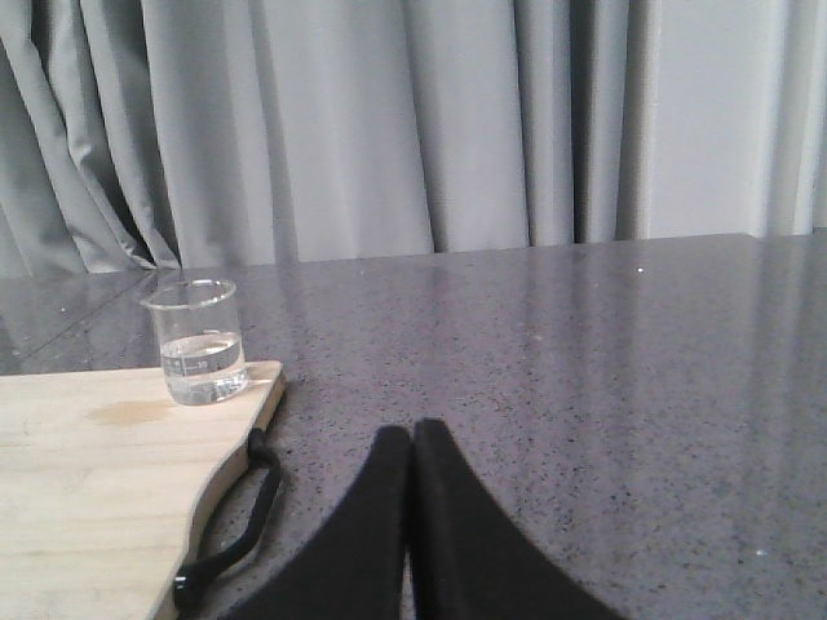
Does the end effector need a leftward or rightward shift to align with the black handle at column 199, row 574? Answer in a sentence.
With the gripper as reference, the black handle at column 199, row 574 sits to the left.
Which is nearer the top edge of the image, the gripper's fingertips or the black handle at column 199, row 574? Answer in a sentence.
The gripper's fingertips are nearer the top of the image than the black handle at column 199, row 574.
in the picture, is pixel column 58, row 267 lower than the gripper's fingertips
No.
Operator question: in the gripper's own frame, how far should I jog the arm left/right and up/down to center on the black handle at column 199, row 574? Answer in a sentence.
To center the black handle at column 199, row 574 on the tool axis, the gripper moves 80 mm left and 108 mm down.
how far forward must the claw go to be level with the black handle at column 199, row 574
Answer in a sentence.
Depth-wise, along the approach, the black handle at column 199, row 574 lies in front of the fingers by 87 mm.
